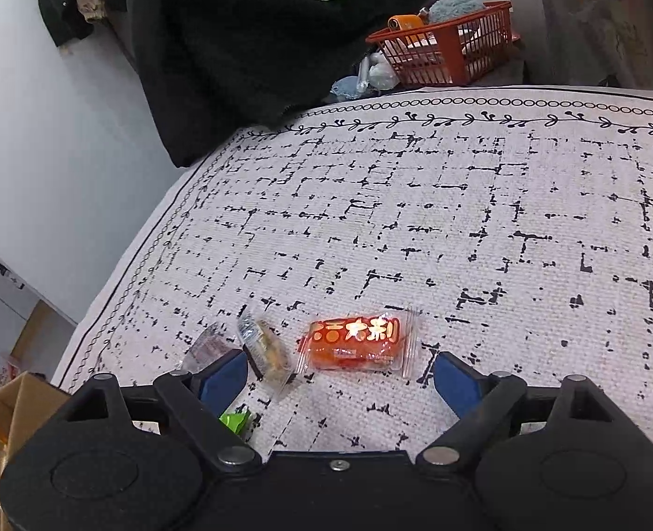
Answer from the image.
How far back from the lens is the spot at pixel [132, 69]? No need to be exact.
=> Looks like 1131 mm.
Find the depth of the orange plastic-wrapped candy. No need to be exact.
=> Estimated at 170 mm.
